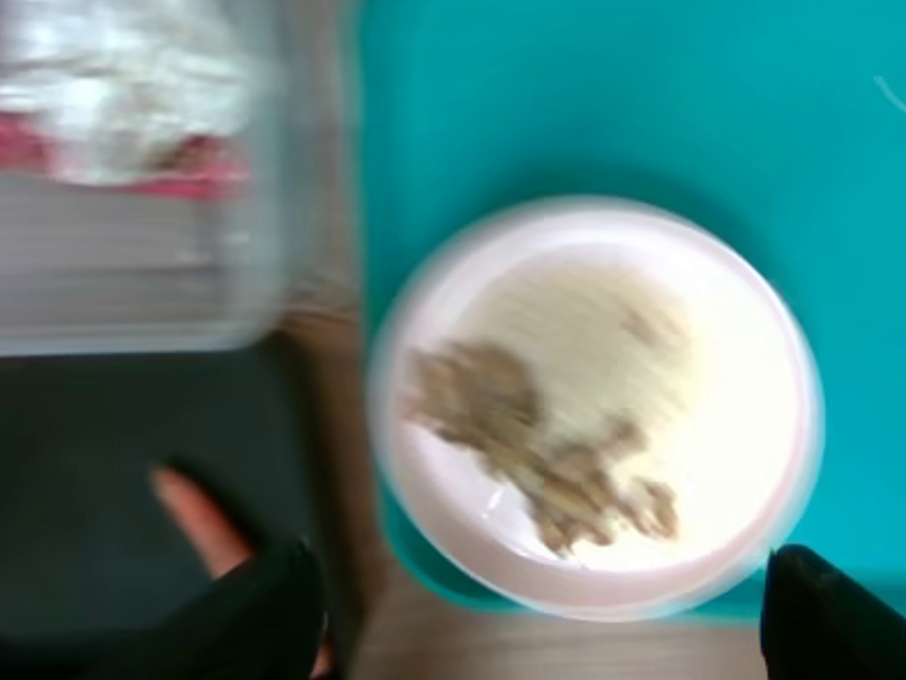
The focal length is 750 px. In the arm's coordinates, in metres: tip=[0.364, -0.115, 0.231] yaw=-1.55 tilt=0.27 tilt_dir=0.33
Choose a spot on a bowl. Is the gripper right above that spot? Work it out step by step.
Bowl: at (561, 263)
Going straight down, the gripper lands at: (589, 281)
Gap right in the image ≈ -0.012 m
Gap up in the image ≈ 0.007 m
Image right, in the arm's axes = (cos(yaw), sin(yaw)) = (cos(-1.55), sin(-1.55)) = (0.021, -1.000)
Image up, in the arm's axes = (-sin(yaw), cos(yaw)) = (1.000, 0.021)
Move = gap right * image right + gap up * image up = -0.012 * (0.021, -1.000) + 0.007 * (1.000, 0.021) = (0.007, 0.012) m
Goal = tip + move = (0.364, -0.115) + (0.007, 0.012) = (0.371, -0.103) m
Distance to move = sqrt(0.007^2 + 0.012^2) = 0.014 m
Lined up (within 0.02 m)? 0.014 < 0.02, so yes
